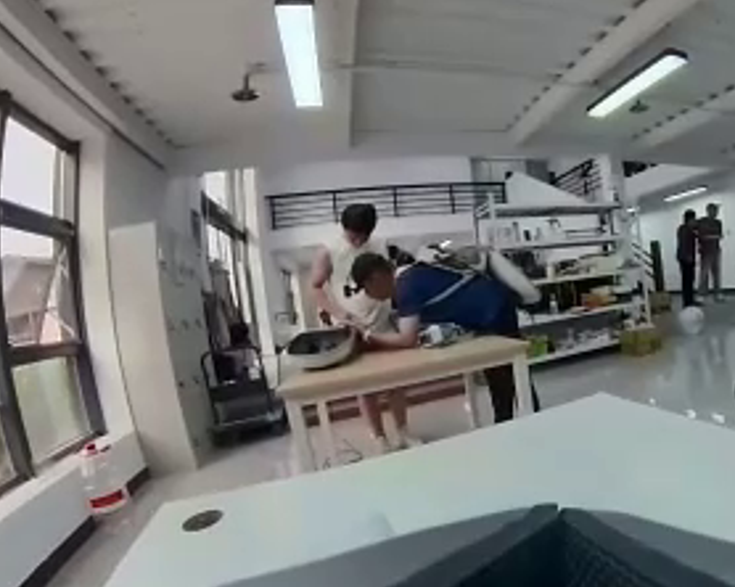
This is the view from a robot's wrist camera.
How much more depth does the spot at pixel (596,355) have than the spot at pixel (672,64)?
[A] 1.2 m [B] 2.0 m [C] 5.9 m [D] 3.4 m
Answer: B
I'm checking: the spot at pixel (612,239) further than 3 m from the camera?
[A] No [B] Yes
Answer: B
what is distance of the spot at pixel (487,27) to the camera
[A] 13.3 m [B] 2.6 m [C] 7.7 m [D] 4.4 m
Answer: B
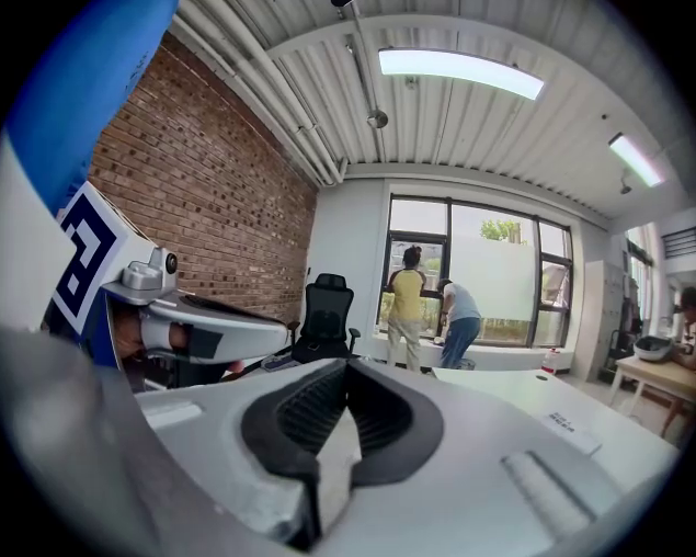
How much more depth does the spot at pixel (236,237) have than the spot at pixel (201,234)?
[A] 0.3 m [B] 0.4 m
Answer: A
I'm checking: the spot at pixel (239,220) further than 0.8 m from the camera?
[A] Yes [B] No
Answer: A
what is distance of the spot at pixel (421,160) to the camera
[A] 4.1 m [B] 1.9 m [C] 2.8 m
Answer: B
